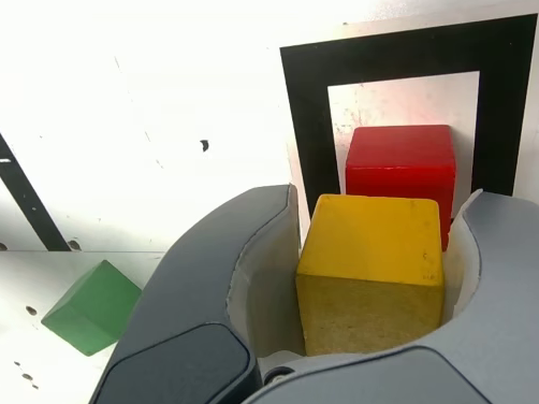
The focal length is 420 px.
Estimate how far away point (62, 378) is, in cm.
39.4
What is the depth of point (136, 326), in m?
0.08
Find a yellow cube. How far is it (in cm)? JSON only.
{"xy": [370, 272], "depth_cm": 10.8}
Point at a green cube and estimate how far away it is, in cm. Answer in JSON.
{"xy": [92, 307], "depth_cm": 25.9}
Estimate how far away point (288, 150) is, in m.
0.20
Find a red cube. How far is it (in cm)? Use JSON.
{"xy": [399, 161], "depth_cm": 15.6}
